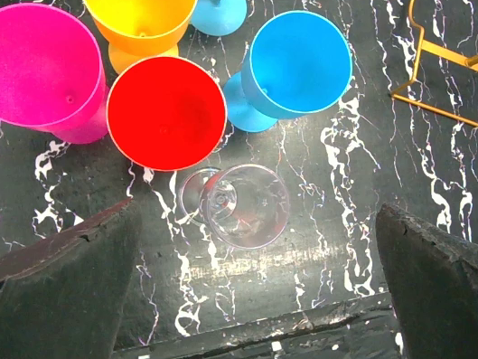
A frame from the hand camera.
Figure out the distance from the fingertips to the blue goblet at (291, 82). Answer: Something like 263 mm.
